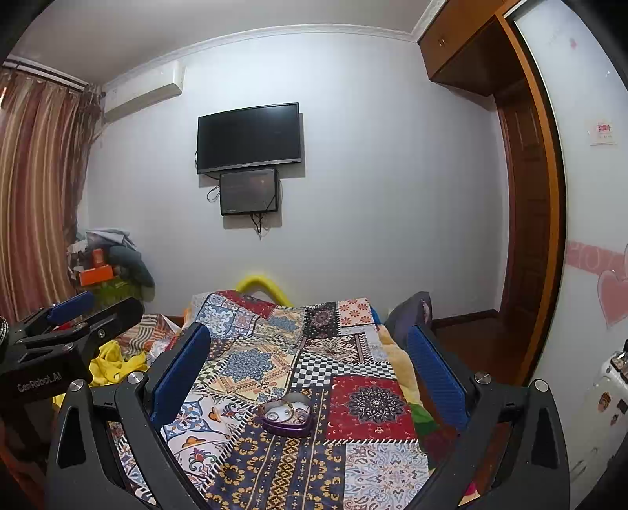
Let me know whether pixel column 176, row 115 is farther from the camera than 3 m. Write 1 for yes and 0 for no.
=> 0
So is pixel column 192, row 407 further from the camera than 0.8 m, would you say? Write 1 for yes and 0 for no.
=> 0
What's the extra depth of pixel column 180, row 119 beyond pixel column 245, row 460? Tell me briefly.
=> 1.18 m more distance.
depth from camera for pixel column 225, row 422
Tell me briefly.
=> Approximately 0.35 m.
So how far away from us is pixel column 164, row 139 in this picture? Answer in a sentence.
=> The camera is 1.48 m from pixel column 164, row 139.
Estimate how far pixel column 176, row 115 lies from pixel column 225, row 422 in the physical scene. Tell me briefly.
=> About 1.99 m, straight-line.
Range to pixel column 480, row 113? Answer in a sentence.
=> It's roughly 1.38 m from the lens.
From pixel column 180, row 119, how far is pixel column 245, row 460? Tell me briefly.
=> Best guess: 2.02 m.
